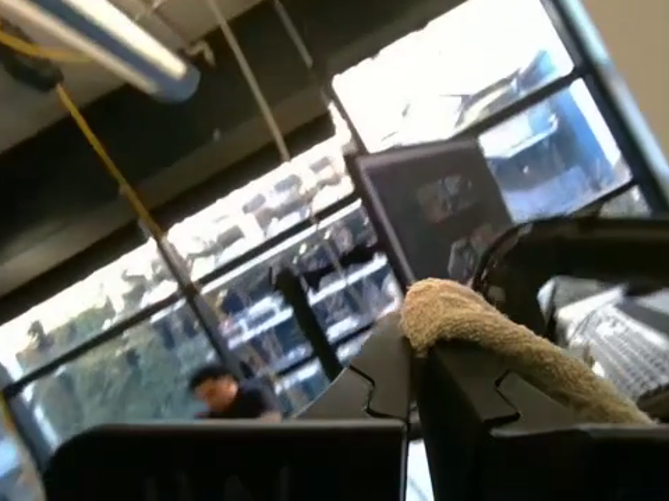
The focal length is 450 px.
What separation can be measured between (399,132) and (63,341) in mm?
2896

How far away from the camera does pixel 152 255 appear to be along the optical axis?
337.0 cm

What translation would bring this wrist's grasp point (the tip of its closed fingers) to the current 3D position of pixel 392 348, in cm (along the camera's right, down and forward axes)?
(-1.0, -0.2, -2.7)

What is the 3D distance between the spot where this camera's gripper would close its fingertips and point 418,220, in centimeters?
74.0

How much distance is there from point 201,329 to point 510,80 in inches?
110.47

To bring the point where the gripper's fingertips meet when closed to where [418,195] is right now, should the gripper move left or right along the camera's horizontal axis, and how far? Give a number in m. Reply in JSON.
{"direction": "right", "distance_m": 0.144}

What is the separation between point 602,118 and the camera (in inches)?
113.98

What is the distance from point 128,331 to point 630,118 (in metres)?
3.745

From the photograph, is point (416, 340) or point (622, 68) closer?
point (416, 340)

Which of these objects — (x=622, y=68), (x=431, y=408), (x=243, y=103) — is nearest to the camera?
(x=431, y=408)

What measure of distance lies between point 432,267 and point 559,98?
2.782 metres

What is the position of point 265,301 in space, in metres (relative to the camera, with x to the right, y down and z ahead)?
(-0.484, 0.366, 3.294)

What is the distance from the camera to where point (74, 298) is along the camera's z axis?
3468mm

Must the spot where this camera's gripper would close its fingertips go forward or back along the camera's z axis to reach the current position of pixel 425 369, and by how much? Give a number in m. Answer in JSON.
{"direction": "back", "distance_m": 0.021}

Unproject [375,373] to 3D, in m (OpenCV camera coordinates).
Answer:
(0.007, 0.020, 0.071)

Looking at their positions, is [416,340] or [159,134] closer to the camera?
[416,340]

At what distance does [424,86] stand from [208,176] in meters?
1.612

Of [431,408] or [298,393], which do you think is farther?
[298,393]

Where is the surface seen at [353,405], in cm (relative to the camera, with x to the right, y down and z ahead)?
(0.3, 2.1, 6.1)

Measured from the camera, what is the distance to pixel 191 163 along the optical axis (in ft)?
10.521

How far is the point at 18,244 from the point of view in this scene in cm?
334.8

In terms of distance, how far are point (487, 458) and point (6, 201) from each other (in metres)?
4.041

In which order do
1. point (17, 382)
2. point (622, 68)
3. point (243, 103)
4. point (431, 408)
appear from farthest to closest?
1. point (17, 382)
2. point (243, 103)
3. point (622, 68)
4. point (431, 408)

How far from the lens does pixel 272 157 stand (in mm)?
3213

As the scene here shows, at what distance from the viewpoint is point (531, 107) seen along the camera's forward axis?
3.006 m

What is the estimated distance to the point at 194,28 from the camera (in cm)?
304.3

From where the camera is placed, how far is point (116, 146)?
3.264 m
